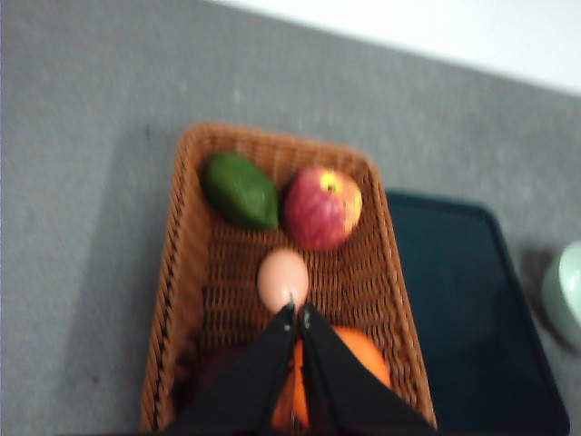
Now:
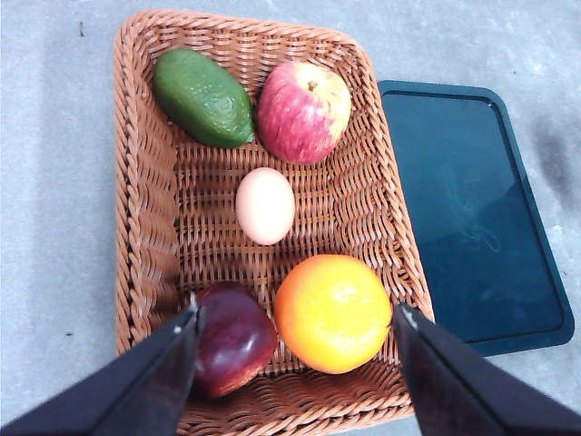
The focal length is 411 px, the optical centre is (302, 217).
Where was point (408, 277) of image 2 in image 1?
[406, 356]
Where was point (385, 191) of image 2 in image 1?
[388, 278]
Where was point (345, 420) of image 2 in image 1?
out of view
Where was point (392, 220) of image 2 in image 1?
[394, 303]
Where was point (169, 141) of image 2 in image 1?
[207, 221]
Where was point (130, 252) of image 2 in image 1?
[167, 305]
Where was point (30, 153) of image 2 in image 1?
[91, 221]
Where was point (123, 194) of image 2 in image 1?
[169, 258]
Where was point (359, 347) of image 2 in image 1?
hidden
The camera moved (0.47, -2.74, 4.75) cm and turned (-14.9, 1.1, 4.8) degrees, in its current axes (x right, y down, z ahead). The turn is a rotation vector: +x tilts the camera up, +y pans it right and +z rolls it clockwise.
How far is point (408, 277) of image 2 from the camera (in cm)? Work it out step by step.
Same point in image 1: (406, 356)
Lens distortion: small
Without the rotation = (406, 356) rotated by (14.9, -1.1, -4.8) degrees = (399, 236)
Disparity in y = 236 - 277 = -41 px
Pixels from centre = 236 - 217 = 19 px
Depth = (focal length * move down - pixels from centre * move ahead) / disparity = (411 * (-2.74) - 19 * 4.75) / (-41) = (-1126.14 - 90.25) / (-41) = -1216.39 / (-41) = 29.7 cm
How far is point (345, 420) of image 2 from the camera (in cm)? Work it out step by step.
Same point in image 1: out of view, so can't triangulate
Depth ~ 24.4 cm
